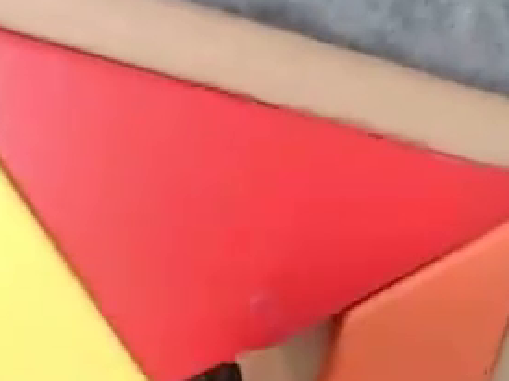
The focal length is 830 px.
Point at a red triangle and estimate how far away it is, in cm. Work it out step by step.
Location: (219, 221)
Edges: (148, 377), (227, 95)
Size in pixels = √((227 − 148)² + (377 − 95)²) = 293 px
Real size ≈ 4.6 cm
Depth = focal length × real size ÷ size in pixels = 830 × 4.6 ÷ 293 = 13.0 cm
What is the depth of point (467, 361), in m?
0.134
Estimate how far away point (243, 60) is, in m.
0.119
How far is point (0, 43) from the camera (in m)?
0.117
